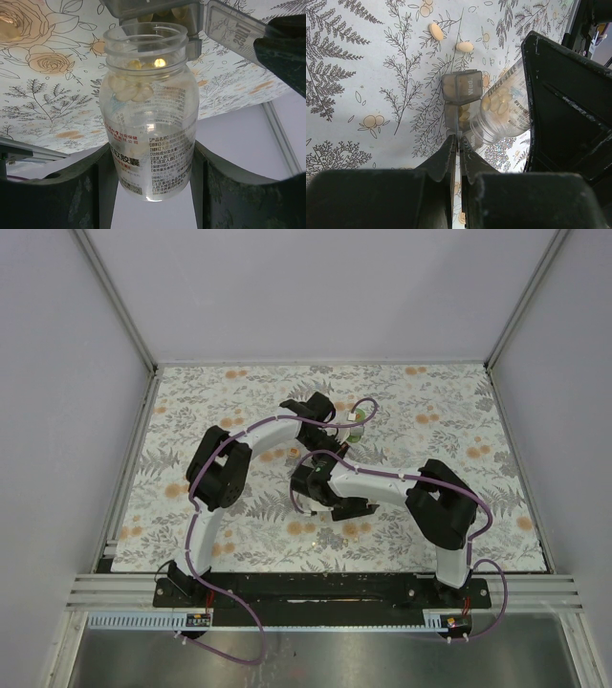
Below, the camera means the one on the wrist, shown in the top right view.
Seen from the camera, the grey translucent pill organizer at 461,88 lies at a depth of 6.7 in.
The photo places the spot at 441,74 at a depth of 7.3 in.
In the real scene, the spot at 379,214 and the bottle at 504,107 are separated by 5.1 in, point to point.
The spot at 371,48 has a depth from the camera of 5.6 in.
The spot at 441,74 lies at a distance from the spot at 568,7 of about 10.4 in.
